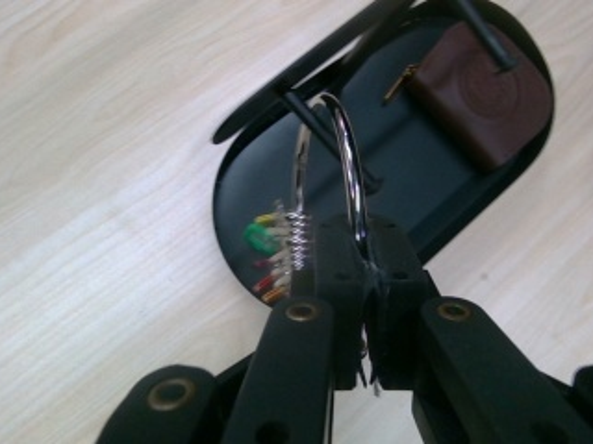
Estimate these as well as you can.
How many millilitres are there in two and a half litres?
2,500 millilitres

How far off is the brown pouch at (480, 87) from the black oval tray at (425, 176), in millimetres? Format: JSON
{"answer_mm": 78}

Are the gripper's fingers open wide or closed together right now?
Closed or nearly closed

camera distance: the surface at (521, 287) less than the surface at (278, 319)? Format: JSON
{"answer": false}

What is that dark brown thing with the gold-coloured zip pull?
A small zipped pouch or wallet

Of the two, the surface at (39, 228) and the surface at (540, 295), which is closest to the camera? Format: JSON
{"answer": "surface at (39, 228)"}

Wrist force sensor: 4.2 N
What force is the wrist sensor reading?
The wrist sensor is reading 4.2 N.

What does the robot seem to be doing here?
Picking up or placing a shiny metal loop

